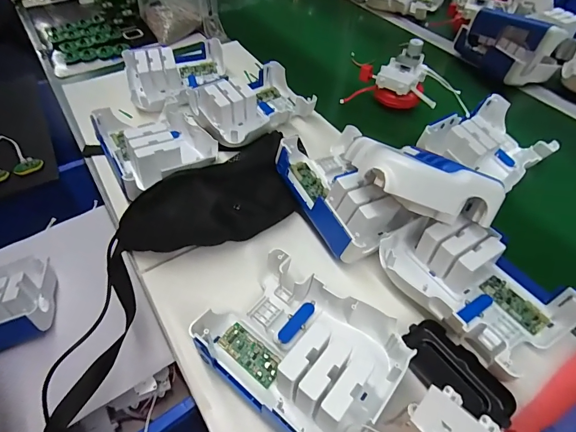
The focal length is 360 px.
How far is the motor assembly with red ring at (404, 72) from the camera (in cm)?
64.7
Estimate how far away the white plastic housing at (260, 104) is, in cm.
61.9
